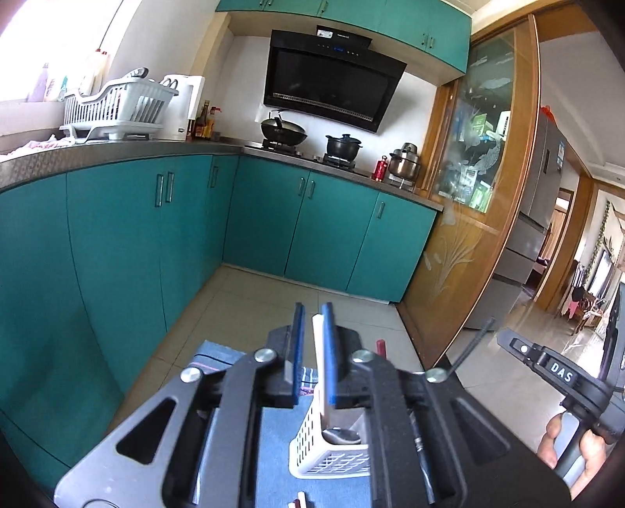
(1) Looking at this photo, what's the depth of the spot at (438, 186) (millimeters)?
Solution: about 1499 mm
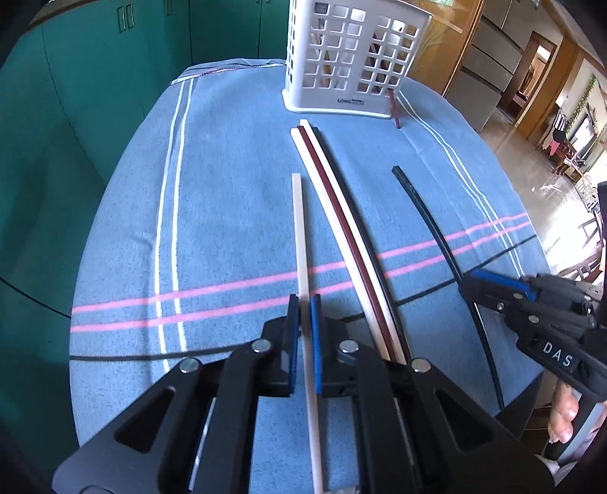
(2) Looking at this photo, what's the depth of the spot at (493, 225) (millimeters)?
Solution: about 194 mm
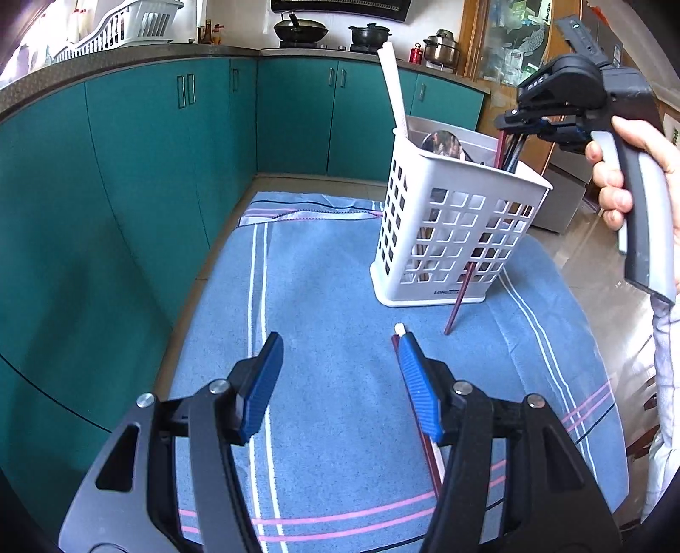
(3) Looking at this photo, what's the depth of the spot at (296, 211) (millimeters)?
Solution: about 356 mm
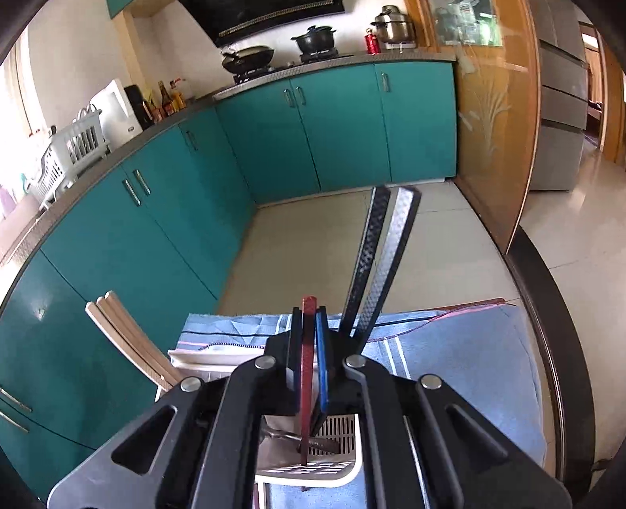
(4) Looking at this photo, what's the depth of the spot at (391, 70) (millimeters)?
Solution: about 885 mm
